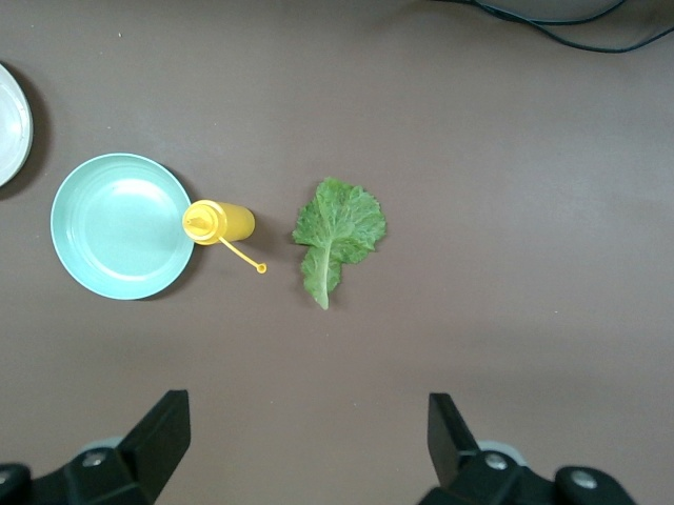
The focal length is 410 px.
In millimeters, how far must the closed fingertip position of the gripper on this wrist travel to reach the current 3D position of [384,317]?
424

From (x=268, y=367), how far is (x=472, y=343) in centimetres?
29.5

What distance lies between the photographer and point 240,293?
58.0 centimetres

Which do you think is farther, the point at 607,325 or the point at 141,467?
the point at 607,325

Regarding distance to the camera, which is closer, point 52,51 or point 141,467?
point 141,467

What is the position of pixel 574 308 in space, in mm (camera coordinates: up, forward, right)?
(-78, 575, 334)

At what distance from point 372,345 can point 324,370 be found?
0.078 metres

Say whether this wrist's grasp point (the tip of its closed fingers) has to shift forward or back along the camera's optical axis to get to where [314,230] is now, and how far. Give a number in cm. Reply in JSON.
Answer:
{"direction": "forward", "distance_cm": 39.1}

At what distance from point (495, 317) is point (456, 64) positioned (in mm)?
355

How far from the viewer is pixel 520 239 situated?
568 millimetres

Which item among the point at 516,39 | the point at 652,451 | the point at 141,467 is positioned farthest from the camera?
the point at 652,451

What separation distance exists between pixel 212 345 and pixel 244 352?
0.159 feet

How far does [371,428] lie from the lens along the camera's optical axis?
594mm

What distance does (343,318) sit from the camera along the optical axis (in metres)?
0.581

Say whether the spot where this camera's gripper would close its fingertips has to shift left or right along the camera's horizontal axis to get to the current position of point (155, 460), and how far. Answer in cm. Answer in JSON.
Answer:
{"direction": "left", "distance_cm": 4.5}

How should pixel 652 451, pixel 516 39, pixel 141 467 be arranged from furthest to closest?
pixel 652 451 → pixel 516 39 → pixel 141 467

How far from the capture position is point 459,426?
122 millimetres

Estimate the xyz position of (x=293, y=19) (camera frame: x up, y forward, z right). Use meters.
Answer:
(0.320, 0.550, -0.063)

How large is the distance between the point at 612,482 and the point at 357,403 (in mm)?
524

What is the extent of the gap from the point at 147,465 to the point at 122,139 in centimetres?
55.8

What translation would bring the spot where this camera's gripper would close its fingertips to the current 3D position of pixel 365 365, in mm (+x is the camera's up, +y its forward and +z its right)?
(-101, 422, 49)

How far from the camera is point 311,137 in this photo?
562mm

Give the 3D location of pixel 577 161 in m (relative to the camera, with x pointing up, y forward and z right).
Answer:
(0.129, 0.559, 0.329)

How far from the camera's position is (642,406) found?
58.5 centimetres

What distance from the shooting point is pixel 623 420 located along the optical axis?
0.587m

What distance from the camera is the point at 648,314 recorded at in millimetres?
574
